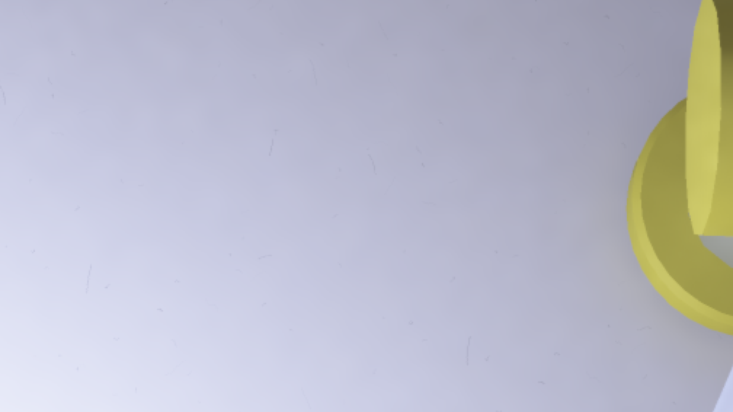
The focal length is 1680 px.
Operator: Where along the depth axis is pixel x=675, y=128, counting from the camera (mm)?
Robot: 838
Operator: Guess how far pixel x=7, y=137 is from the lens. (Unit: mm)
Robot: 889
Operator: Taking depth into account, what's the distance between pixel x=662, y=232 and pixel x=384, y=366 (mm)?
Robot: 156
